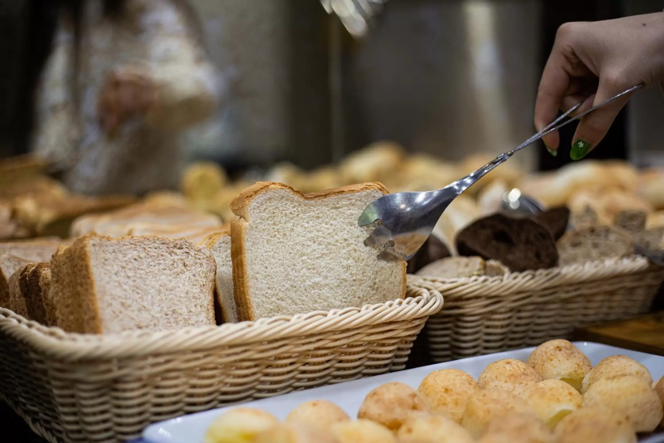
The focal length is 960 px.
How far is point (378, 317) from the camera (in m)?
0.625
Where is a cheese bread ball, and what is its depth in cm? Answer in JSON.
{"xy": [491, 409], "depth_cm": 54.7}
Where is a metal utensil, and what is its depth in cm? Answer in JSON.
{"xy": [430, 205], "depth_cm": 67.3}
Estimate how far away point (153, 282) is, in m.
0.617
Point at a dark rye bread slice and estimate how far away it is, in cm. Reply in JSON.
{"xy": [509, 243], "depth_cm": 77.0}
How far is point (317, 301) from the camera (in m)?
0.664
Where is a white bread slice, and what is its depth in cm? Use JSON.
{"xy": [307, 251], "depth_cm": 66.5}
